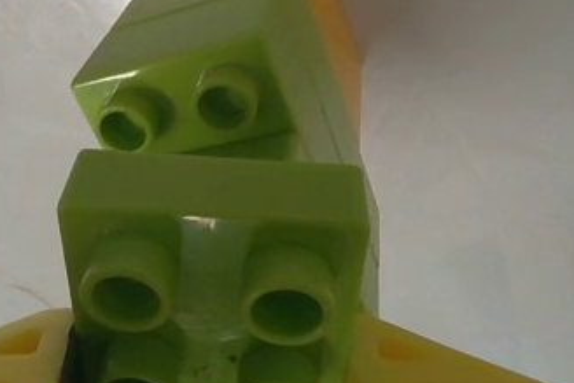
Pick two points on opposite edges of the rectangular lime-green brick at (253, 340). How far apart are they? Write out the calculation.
Real span ~ 3.1 cm
Opposite edges: (79, 331), (348, 345)
Span in pixels = sqrt((348 - 79)**2 + (345 - 331)**2) = 269 px
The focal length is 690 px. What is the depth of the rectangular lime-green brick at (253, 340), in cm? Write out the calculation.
Distance from the camera = focal length * real span / span in pixels = 690 * 3.1 / 269 = 8.0 cm
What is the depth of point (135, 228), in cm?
7.2
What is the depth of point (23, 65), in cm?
19.8
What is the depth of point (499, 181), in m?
0.185
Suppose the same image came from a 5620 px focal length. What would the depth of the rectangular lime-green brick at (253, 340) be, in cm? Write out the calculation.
Distance from the camera = focal length * real span / span in pixels = 5620 * 3.1 / 269 = 64.8 cm
